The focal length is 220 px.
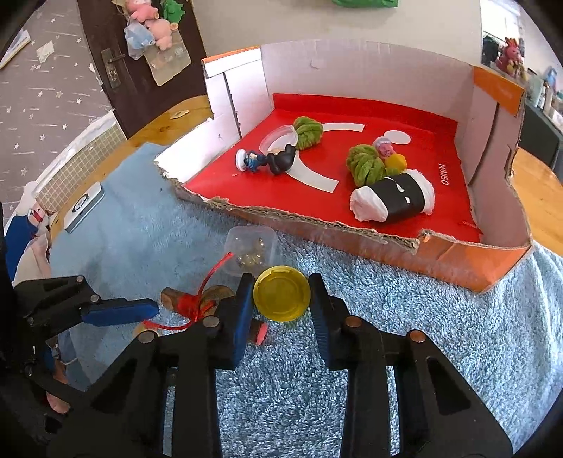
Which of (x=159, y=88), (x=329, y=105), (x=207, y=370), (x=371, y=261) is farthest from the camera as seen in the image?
(x=159, y=88)

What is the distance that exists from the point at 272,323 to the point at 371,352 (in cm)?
6.7

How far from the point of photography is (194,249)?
0.521 feet

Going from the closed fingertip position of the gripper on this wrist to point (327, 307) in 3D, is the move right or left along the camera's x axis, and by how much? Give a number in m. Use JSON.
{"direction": "right", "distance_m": 0.020}

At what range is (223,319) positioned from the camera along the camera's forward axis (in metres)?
0.081

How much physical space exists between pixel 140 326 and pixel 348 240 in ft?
0.487

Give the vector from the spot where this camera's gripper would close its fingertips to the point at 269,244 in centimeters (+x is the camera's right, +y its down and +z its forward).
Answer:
(-0.8, -2.3, 1.3)

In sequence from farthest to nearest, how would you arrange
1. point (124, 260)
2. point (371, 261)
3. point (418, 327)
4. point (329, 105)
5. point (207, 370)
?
point (329, 105)
point (124, 260)
point (371, 261)
point (418, 327)
point (207, 370)

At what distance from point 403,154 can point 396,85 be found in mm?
94

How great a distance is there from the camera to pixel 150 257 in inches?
6.37

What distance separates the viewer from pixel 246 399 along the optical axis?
0.088m

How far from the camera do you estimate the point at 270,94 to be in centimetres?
28.0

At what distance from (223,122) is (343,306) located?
230 millimetres

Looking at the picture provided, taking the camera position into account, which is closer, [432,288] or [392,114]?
[432,288]

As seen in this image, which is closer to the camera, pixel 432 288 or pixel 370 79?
pixel 432 288

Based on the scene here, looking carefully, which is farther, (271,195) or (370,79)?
(370,79)

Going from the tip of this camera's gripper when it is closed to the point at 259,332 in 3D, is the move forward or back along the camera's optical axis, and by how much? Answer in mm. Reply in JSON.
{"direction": "back", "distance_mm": 24}

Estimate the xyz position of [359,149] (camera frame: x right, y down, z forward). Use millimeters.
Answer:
(62, -59, 155)

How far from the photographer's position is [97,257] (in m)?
0.176

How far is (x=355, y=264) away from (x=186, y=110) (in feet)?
1.709

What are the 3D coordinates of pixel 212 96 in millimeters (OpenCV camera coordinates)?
(-74, -140, 199)

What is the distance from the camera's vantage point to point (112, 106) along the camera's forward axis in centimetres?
77.5

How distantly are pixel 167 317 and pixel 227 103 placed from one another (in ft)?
0.754

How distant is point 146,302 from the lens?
0.121 meters

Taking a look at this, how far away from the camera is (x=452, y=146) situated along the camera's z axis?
18.5 cm

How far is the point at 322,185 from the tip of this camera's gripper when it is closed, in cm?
8.7

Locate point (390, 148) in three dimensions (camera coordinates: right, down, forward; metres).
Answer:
(0.101, -0.069, 0.171)
